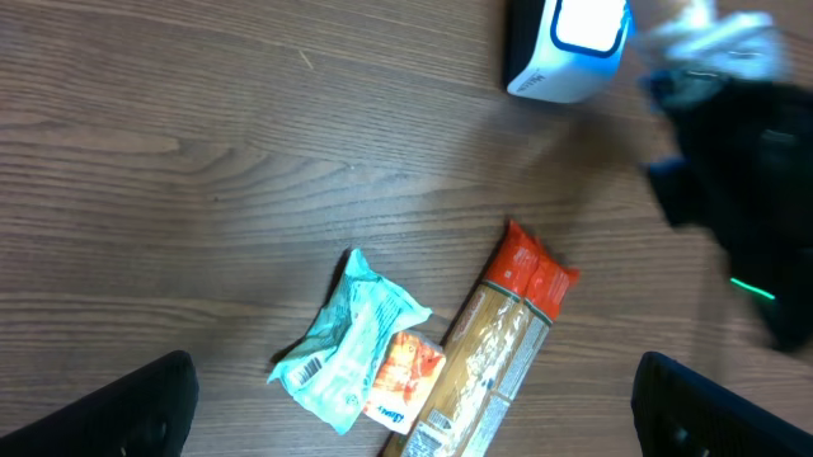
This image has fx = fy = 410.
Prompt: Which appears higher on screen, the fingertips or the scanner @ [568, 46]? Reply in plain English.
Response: In the photo, the scanner @ [568, 46] appears higher than the fingertips.

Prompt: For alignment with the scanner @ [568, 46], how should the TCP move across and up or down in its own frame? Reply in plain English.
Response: It's 13.6 cm right and 5.9 cm up.

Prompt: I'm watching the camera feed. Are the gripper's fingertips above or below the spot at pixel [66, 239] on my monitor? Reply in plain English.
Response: In the frame, the gripper's fingertips are below the spot at pixel [66, 239].

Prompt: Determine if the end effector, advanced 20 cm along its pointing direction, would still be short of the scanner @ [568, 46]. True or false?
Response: true

